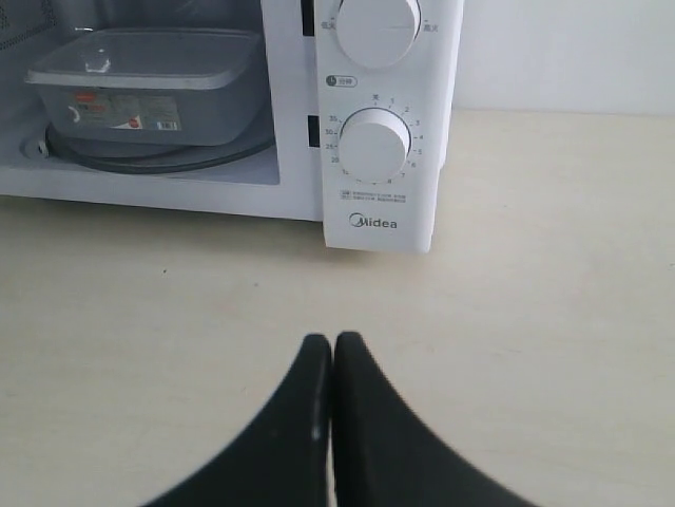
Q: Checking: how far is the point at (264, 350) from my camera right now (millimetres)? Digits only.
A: 334
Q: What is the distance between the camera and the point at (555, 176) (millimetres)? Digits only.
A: 492
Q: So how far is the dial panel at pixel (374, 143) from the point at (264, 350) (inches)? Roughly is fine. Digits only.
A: 6
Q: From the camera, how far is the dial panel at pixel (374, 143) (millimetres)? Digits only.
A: 315
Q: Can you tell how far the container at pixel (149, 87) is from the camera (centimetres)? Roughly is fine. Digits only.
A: 41
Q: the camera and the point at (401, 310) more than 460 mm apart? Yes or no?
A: no
